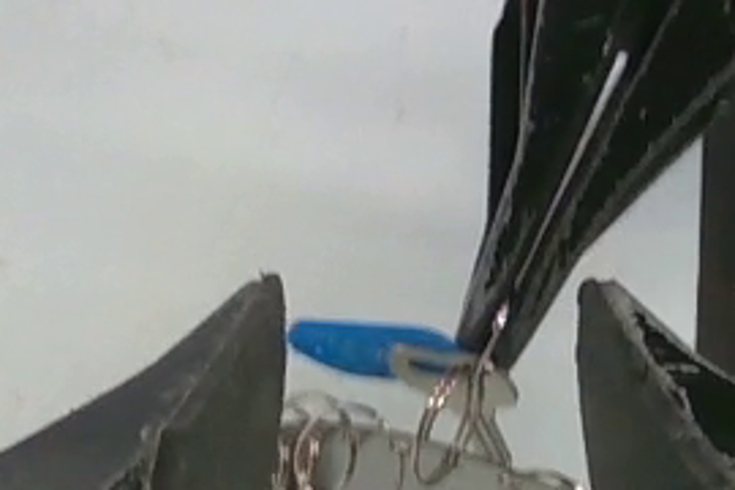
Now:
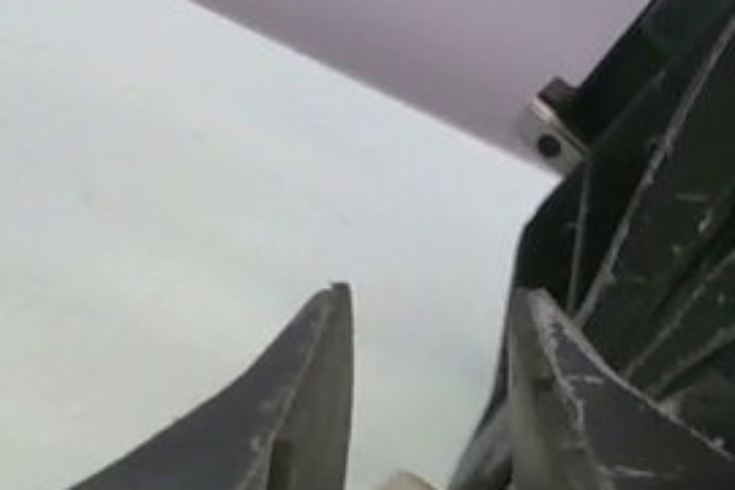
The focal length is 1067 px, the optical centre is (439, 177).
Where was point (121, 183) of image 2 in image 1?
[195, 26]
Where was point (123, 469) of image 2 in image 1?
on the gripper
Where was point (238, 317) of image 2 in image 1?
[345, 125]
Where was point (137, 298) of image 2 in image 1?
[246, 135]
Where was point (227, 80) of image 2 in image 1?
out of view
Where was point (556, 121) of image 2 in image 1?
moved
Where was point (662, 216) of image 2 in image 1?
moved
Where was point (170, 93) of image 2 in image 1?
out of view
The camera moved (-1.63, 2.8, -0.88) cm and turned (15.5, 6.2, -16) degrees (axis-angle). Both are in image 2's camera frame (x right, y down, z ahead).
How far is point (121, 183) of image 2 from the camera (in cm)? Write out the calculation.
Same point in image 1: (195, 26)
Lens distortion: small
Corrected for the turn = (195, 26) rotated by (-15.5, -6.2, 16) degrees = (86, 233)
Shift in y = 233 − 183 = 50 px
Pixels from centre = 233 − 177 = 56 px
Depth = (focal length × move down − pixels from centre × move ahead) ÷ shift = (1067 × 2.8 − 56 × (-0.88)) ÷ 50 = (2987.6 − (-49.28)) ÷ 50 = 3036.88 ÷ 50 = 60.7 cm
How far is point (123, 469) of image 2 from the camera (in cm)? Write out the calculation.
Same point in image 1: it moves with the camera, so can't triangulate
Depth by eye ≈ 8.4 cm
